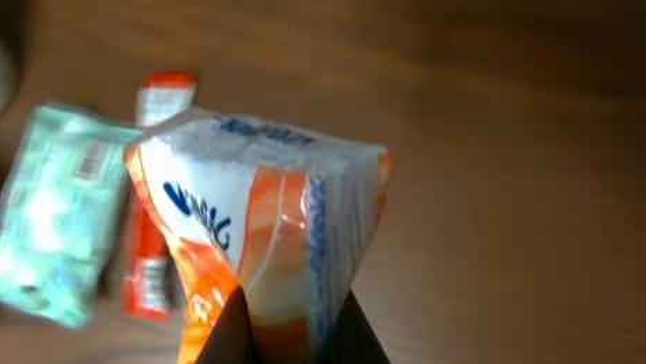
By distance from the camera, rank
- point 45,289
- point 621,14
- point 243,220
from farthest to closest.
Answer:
point 45,289 > point 621,14 > point 243,220

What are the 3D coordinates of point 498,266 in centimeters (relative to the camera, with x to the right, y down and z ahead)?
(9.8, 4.7, 26.6)

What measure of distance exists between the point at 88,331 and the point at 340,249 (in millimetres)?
289

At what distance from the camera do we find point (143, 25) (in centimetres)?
28.9

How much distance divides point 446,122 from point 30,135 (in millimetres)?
269

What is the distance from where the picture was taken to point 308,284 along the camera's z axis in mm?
71

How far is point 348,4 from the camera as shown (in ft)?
0.895

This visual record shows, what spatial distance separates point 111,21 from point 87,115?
66 mm

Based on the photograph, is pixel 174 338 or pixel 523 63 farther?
pixel 174 338

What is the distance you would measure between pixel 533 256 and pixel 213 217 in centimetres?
23.3

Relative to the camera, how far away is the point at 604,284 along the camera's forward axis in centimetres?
25.9

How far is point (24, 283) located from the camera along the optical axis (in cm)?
27.7

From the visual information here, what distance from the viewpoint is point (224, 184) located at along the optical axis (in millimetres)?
75

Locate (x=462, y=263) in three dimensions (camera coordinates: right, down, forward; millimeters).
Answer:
(78, 46, 268)

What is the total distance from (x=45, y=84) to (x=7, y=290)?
0.461 ft

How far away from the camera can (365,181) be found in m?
0.083

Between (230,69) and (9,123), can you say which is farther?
(9,123)

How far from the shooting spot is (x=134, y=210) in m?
0.290

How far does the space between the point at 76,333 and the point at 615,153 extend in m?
0.349

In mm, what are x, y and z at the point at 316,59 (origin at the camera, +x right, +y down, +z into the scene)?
(-4, -75, 276)

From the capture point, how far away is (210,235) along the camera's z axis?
0.080 meters

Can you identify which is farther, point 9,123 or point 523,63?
point 9,123

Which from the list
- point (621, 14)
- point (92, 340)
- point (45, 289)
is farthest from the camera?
point (92, 340)
